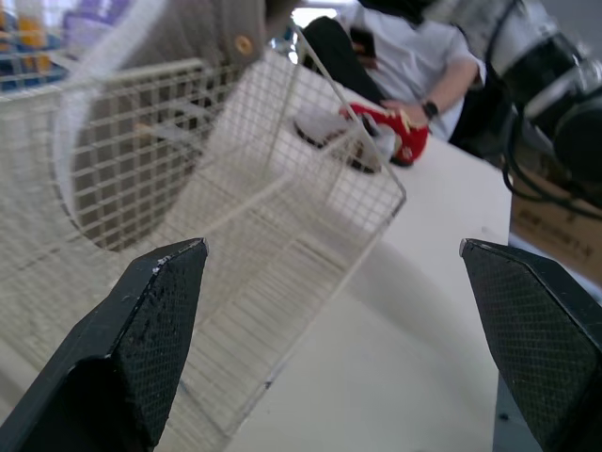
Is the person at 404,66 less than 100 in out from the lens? yes
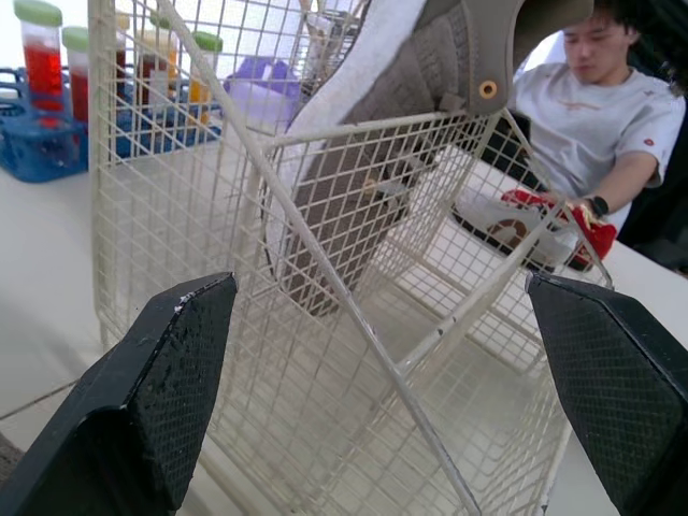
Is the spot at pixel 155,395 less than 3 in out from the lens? yes
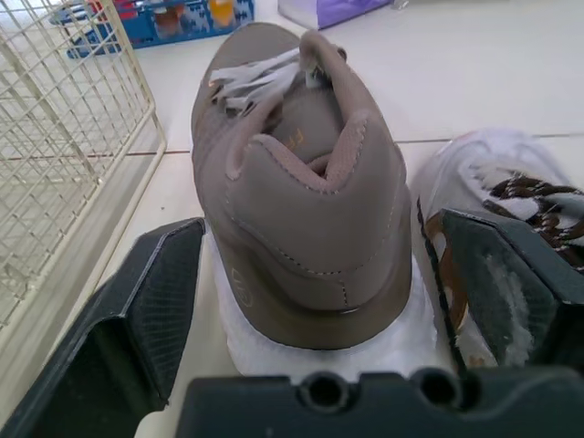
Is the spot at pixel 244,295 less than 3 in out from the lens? no
